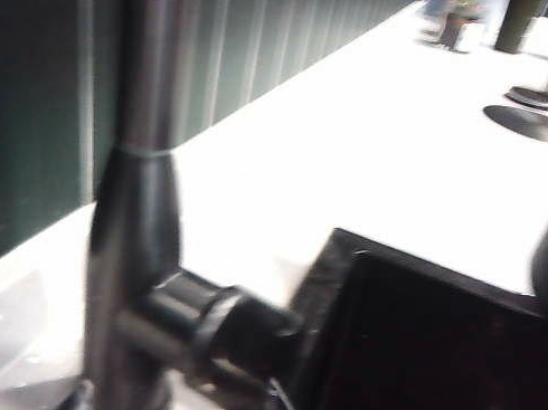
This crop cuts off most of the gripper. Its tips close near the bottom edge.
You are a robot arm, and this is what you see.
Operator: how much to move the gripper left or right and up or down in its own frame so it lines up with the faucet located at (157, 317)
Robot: Left 1.8cm, down 5.4cm
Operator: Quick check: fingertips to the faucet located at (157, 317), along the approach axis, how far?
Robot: 8.2cm
